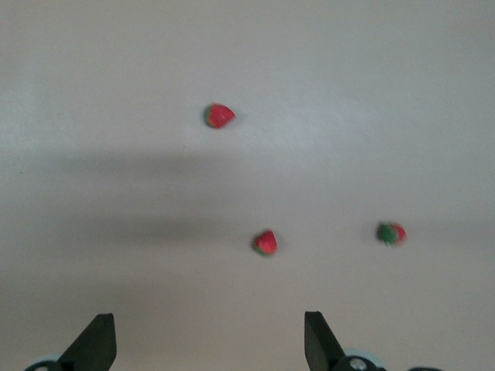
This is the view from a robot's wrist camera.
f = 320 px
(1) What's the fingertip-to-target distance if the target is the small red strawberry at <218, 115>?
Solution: 0.306 m
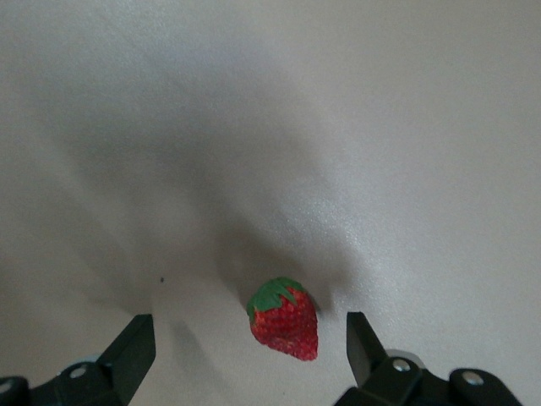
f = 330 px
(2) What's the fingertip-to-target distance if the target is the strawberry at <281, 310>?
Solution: 0.029 m
